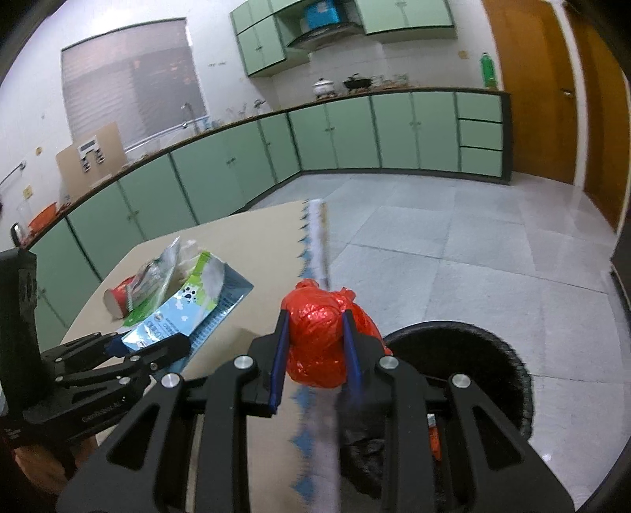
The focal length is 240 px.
Out of the black trash bin at 490,358 and pixel 325,160, which is closer in? Answer: the black trash bin at 490,358
What distance is pixel 161,107 from the camera at? Report lengths in meters. Answer: 1.55 metres
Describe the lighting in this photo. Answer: Bright and fairly even
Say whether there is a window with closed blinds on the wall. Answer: Yes, there is a window with closed blinds on the wall.
Checking: how far is the knotted red plastic bag at 322,339 from my camera right now? Report lengths in meters. Answer: 0.11 metres
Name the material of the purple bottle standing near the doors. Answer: The bottle there is green, not purple.
What's the depth to pixel 332,97? Report lengths in meters. Answer: 1.90 metres
